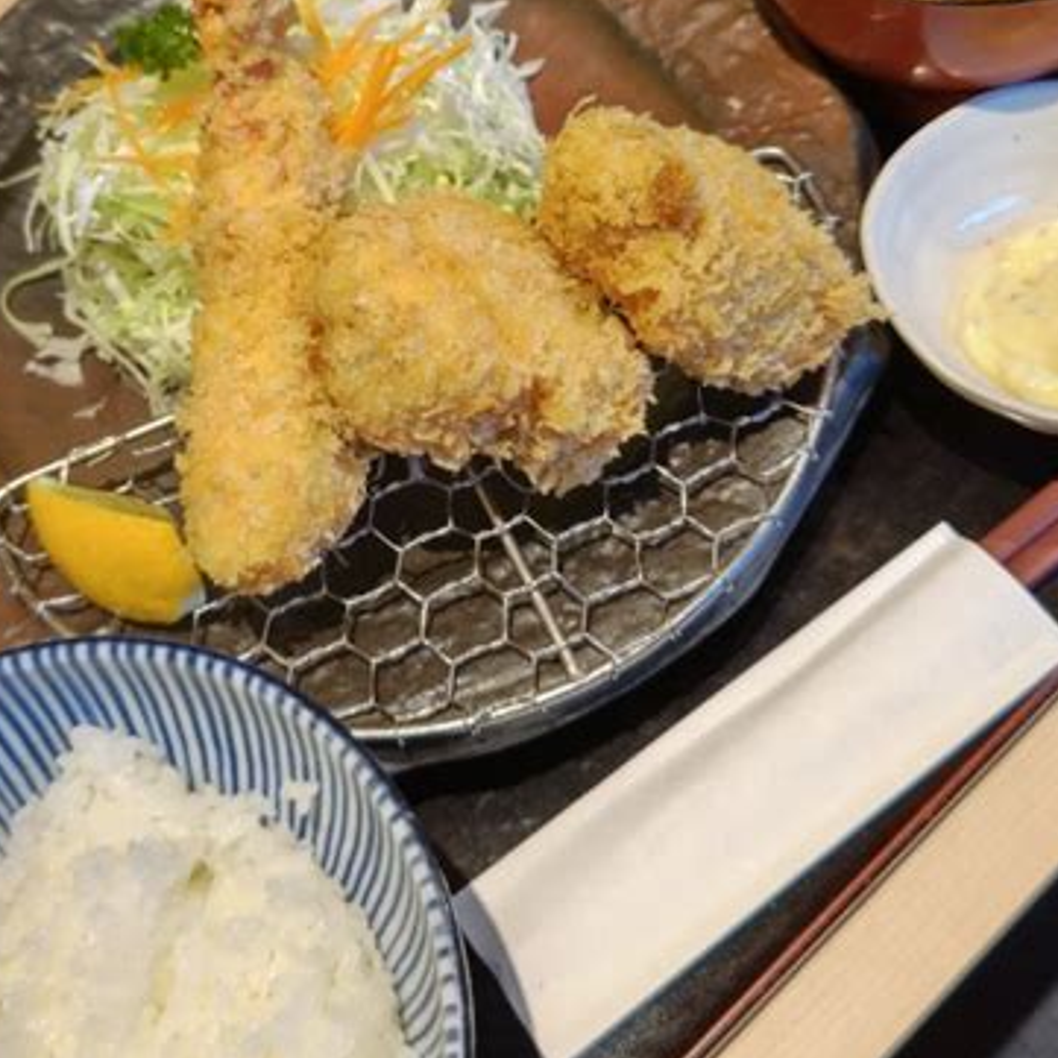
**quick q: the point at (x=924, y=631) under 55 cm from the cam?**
Yes

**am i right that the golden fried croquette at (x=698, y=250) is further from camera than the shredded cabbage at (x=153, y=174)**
No

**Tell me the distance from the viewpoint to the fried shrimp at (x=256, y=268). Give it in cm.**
45.5 cm, roughly.

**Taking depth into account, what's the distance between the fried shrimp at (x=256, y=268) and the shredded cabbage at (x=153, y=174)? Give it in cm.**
Just about 5.9 cm.

